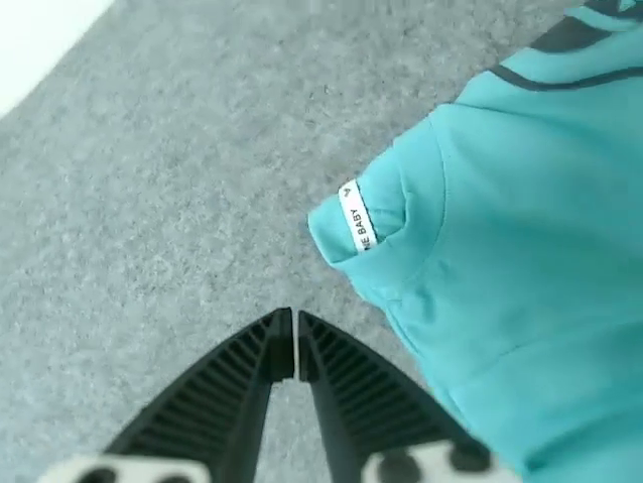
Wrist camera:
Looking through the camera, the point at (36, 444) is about 350 millimetres away.
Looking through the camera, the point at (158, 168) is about 333 millimetres away.
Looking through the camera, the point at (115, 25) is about 398 millimetres away.
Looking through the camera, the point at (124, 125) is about 365 millimetres away.
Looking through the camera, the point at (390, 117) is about 243 millimetres away.
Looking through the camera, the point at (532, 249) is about 181 millimetres away.
